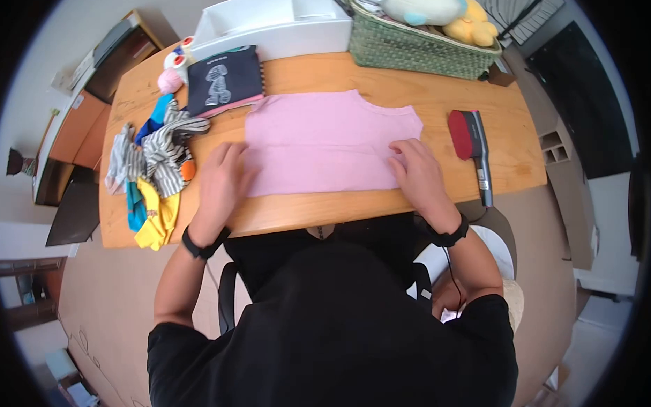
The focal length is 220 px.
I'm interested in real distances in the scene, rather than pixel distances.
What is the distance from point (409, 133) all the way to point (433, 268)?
608mm

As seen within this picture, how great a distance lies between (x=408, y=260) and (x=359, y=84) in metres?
0.472

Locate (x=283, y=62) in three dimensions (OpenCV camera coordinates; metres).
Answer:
(-0.100, -0.346, 0.436)

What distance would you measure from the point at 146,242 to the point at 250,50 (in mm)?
496

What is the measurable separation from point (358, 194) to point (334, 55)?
13.99 inches

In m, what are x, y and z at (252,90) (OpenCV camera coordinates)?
(-0.150, -0.236, 0.386)

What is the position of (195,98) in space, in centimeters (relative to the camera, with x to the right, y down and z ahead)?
(-28.0, -23.0, 36.3)

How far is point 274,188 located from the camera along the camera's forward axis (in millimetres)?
415

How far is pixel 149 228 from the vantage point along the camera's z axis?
37.3cm

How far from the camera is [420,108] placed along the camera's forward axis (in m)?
0.453

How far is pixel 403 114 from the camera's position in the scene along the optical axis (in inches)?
16.93

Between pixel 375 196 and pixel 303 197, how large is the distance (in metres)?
0.147

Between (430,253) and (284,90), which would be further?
(430,253)

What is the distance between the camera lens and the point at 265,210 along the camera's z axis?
421 mm

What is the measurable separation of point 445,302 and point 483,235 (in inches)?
16.34

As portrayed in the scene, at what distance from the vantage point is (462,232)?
0.324 meters

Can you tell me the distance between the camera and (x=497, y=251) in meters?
0.831

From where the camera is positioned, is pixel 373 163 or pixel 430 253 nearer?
pixel 373 163

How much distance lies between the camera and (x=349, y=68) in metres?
0.447

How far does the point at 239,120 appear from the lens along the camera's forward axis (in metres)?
0.433
